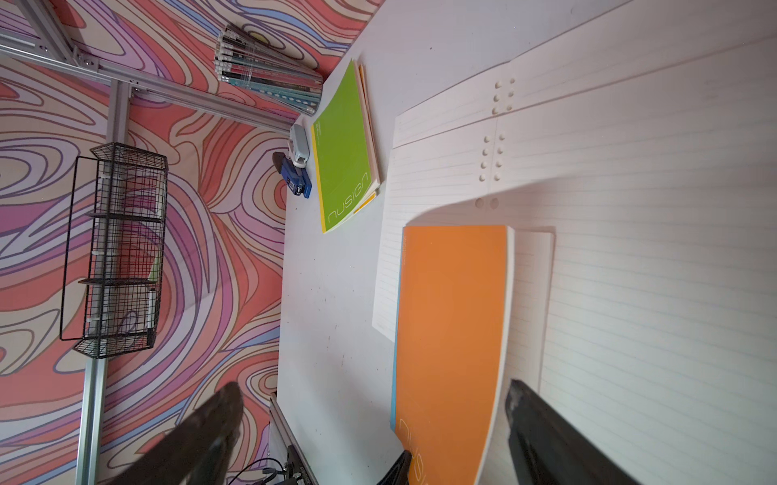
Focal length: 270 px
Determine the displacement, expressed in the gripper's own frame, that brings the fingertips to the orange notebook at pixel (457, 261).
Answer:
68 millimetres to the right / 31 millimetres down / 142 millimetres forward
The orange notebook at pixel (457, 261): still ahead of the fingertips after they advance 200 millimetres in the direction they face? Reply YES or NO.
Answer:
NO
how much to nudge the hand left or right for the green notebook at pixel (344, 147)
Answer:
55 millimetres to the left
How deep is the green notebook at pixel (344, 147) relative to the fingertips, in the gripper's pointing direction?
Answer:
around 376 millimetres
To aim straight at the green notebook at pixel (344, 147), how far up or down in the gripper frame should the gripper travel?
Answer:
23 millimetres up
